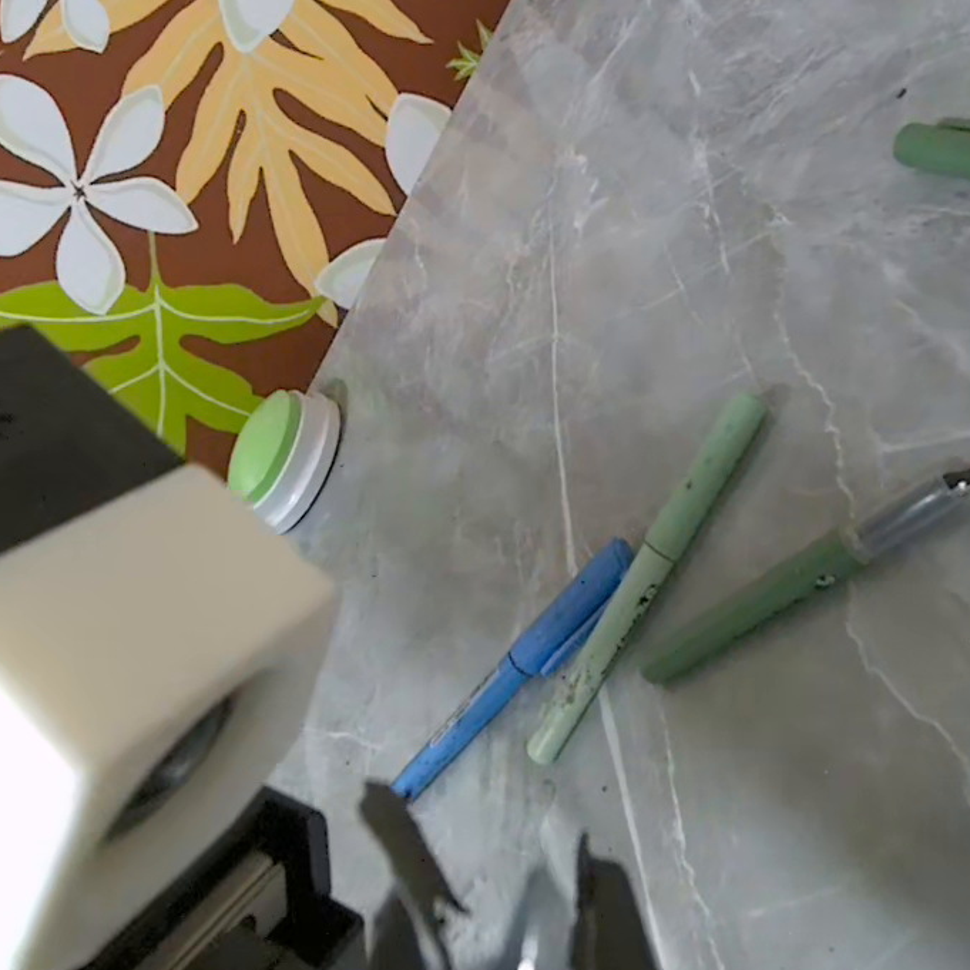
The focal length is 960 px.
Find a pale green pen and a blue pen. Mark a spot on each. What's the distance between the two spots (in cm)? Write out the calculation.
Pale green pen: at (742, 413), depth ≈ 31.8 cm
Blue pen: at (551, 640), depth ≈ 34.7 cm
Difference in the image plane ≈ 9.8 cm
Depth difference = 34.7 - 31.8 = 2.9 cm
Distance = sqrt(difference in the image plane^2 + depth difference^2) = sqrt(9.8^2 + 2.9^2) = 10.2 cm
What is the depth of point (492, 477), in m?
0.437
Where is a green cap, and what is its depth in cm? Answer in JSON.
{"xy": [258, 462], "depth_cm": 57.8}
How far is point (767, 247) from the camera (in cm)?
35.9
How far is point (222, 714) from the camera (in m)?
0.079
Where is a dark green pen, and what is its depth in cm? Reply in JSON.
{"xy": [923, 509], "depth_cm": 25.7}
